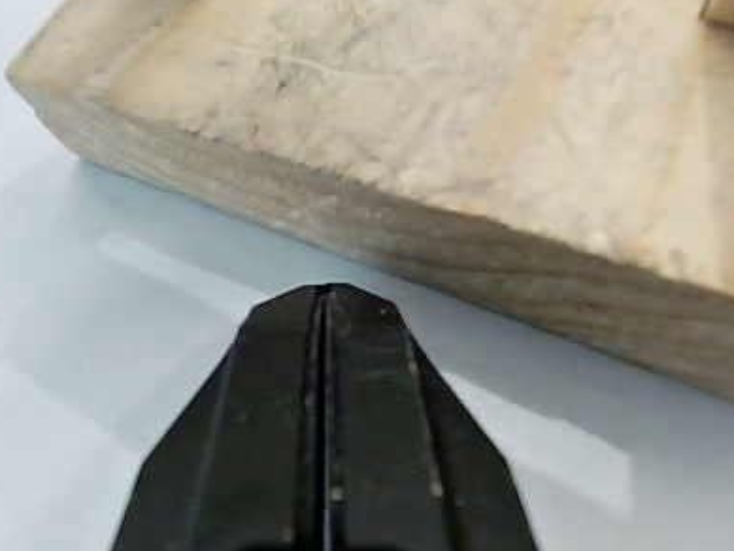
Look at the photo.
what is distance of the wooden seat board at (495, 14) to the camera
Its depth is about 8.9 cm.
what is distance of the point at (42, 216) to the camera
Its depth is about 12.4 cm.
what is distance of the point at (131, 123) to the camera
Its depth is about 10.7 cm.
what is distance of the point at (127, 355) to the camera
Its depth is about 10.6 cm.
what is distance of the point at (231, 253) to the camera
Its depth is about 11.2 cm.
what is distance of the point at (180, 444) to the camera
Its depth is about 6.1 cm.
